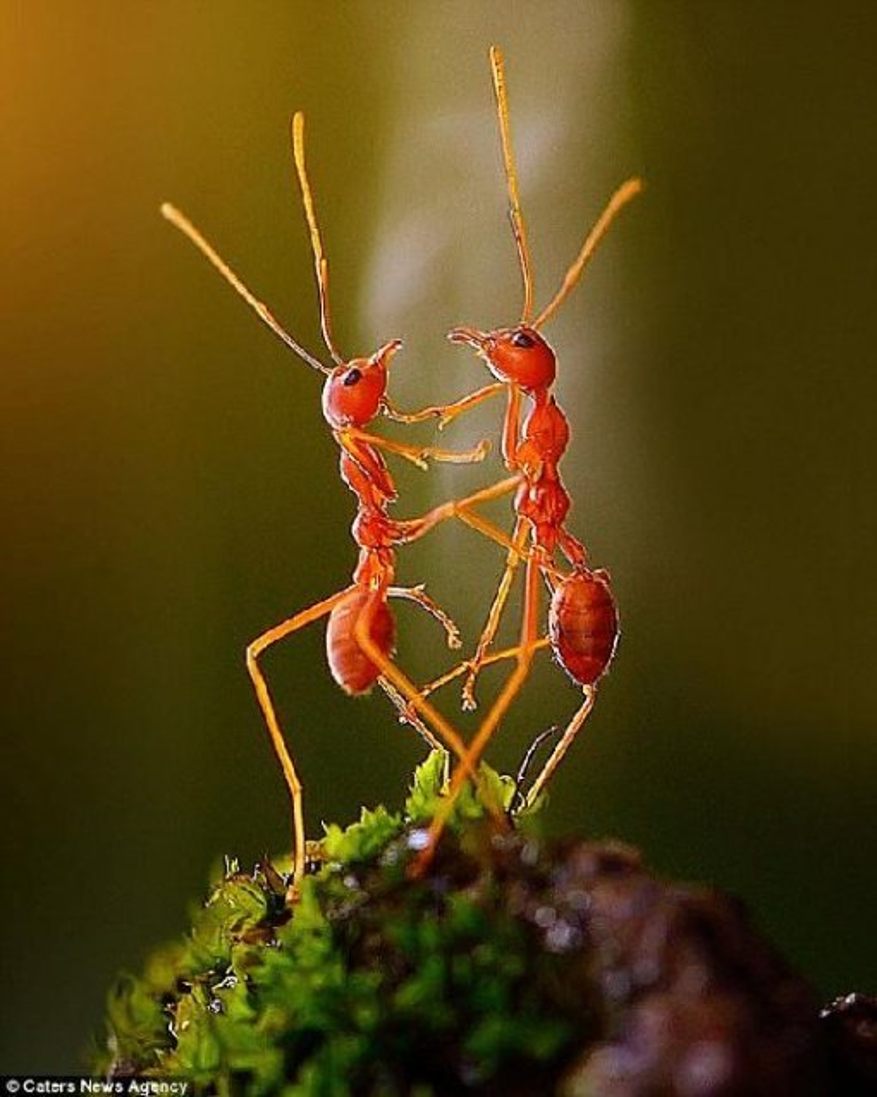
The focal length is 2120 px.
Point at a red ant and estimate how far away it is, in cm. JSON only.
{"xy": [539, 494], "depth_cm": 4.3}
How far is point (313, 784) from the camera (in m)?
0.05
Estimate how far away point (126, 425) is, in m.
0.05
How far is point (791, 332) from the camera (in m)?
0.05
